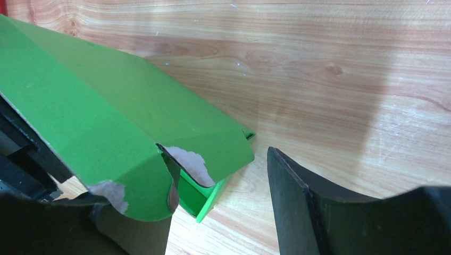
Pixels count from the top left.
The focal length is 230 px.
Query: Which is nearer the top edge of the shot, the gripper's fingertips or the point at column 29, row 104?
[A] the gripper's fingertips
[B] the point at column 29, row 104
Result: B
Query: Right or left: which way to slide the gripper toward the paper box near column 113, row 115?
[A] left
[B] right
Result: A
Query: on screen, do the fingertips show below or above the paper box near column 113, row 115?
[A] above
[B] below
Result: B
